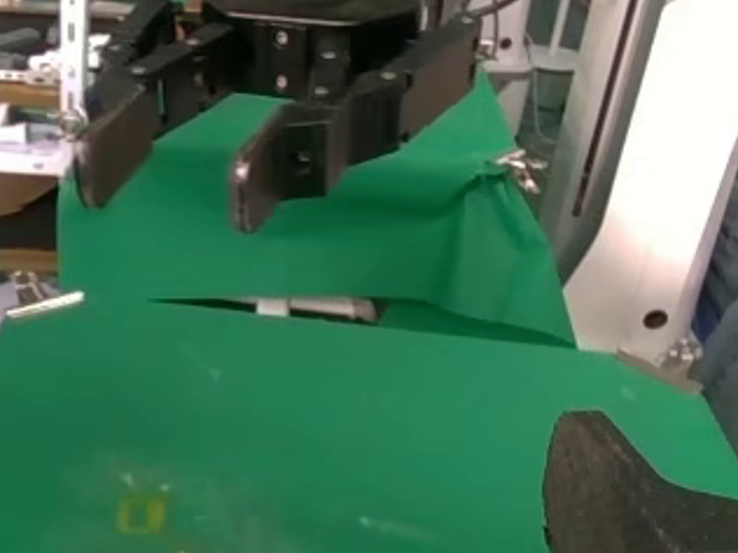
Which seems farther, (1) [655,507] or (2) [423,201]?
(2) [423,201]

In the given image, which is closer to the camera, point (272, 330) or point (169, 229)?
point (272, 330)

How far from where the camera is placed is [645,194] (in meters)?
1.938

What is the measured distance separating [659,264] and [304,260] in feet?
2.730

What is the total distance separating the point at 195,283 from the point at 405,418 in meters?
0.676

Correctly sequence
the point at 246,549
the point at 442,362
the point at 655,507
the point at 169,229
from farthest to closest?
1. the point at 169,229
2. the point at 442,362
3. the point at 246,549
4. the point at 655,507

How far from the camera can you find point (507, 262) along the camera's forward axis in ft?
4.567

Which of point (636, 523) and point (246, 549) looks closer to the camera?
point (636, 523)

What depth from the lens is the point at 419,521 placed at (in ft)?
2.294

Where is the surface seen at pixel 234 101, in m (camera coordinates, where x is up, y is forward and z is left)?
(0.232, 1.373, 0.182)

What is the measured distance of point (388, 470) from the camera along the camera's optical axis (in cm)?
74.5

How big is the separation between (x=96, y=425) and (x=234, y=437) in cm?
10.3

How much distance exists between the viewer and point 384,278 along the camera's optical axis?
1442 mm

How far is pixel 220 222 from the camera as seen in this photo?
1.371 meters

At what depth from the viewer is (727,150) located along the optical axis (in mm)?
1884

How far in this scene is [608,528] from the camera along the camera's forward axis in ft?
0.463

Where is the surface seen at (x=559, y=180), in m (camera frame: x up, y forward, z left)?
(0.177, 2.084, -0.347)

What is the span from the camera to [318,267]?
55.97 inches

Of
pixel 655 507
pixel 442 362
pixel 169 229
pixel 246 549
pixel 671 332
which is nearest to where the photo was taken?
pixel 655 507

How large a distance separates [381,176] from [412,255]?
5.08 inches

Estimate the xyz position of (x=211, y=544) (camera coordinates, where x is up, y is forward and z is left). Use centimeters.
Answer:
(-17.4, 64.2, 10.1)

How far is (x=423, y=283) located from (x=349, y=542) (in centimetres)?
80.5

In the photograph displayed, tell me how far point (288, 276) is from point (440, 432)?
0.662 m
